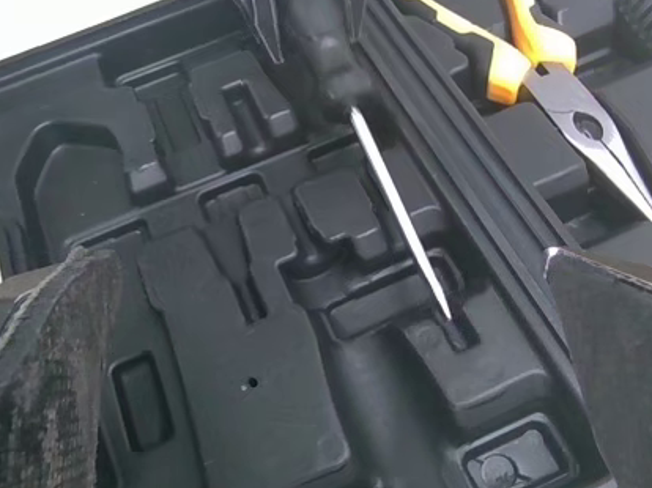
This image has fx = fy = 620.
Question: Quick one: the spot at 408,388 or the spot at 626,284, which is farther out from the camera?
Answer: The spot at 408,388

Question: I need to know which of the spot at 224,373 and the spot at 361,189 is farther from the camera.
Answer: The spot at 361,189

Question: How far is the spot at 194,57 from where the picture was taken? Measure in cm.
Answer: 25.6 cm

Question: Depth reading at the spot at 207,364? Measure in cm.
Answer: 18.3 cm

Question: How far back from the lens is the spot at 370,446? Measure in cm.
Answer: 17.6 cm

